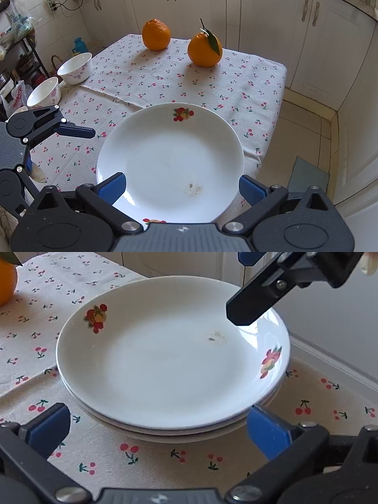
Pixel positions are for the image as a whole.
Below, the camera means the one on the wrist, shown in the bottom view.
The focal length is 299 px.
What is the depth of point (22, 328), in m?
0.323
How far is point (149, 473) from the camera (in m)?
0.183
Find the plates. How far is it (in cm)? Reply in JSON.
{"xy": [171, 351], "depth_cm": 25.4}
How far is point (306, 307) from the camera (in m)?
0.740
